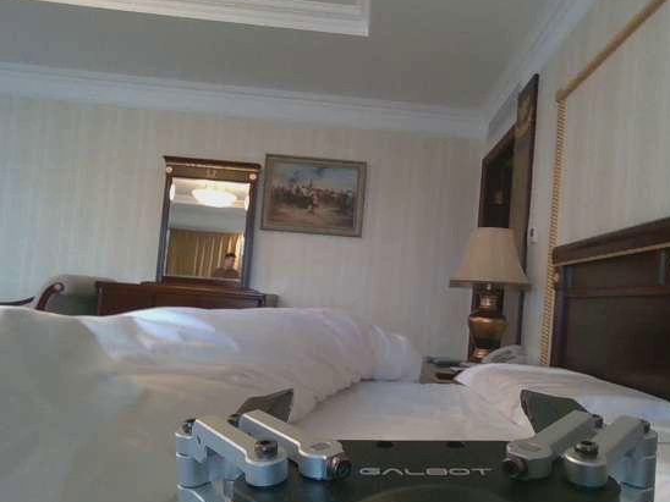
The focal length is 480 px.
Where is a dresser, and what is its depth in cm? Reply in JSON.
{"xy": [117, 297], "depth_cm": 311.8}
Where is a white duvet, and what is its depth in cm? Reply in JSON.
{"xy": [99, 390], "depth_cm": 51.1}
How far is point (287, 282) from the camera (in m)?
3.584
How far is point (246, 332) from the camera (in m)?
1.037
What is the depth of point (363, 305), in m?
3.606
